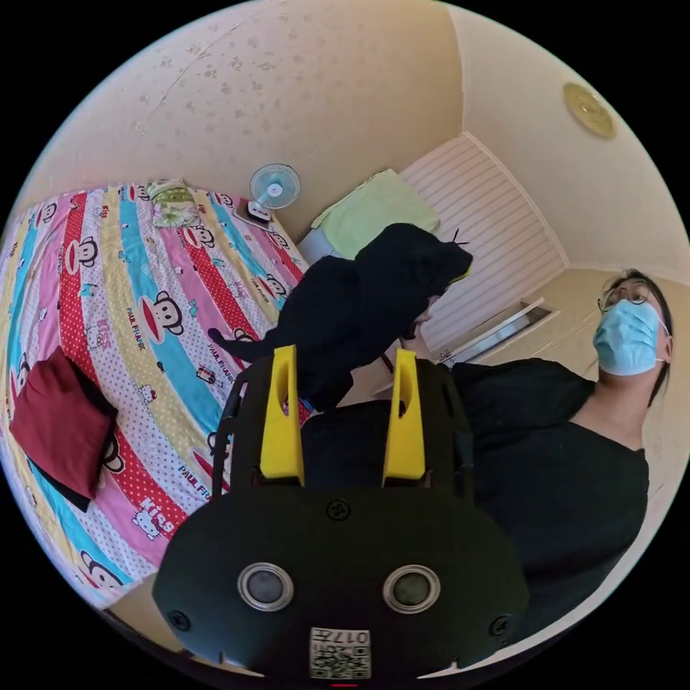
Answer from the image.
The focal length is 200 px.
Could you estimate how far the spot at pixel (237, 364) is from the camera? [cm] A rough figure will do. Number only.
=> 83
